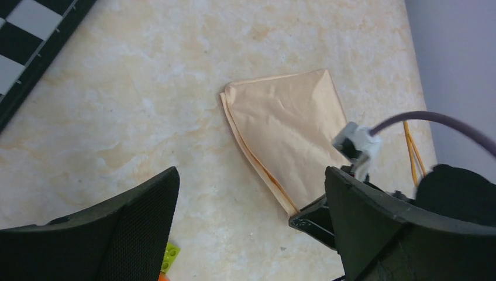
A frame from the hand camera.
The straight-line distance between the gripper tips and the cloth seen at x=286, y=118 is 31.4 centimeters.
